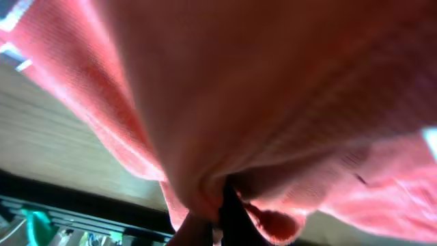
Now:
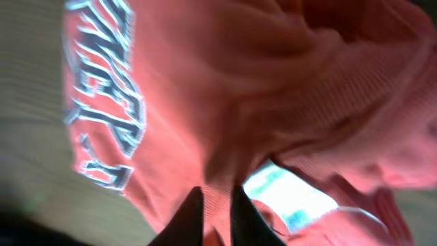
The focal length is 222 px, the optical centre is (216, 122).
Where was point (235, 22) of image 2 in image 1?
out of view
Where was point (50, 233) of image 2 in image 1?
out of view
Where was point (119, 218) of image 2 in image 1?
[76, 147]
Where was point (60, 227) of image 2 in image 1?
out of view
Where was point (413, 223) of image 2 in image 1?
out of view
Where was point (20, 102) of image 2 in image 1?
out of view
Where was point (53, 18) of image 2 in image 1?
out of view
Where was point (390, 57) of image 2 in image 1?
out of view
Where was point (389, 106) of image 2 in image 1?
out of view
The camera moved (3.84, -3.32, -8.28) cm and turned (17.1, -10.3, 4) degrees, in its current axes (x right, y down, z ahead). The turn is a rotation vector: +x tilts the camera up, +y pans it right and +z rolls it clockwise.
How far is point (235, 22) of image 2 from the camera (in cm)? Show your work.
Match in image 1: out of view, so can't triangulate
Depth by eye ≈ 10.9 cm
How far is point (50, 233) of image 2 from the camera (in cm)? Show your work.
Match in image 1: out of view, so can't triangulate
Depth by eye ≈ 31.5 cm
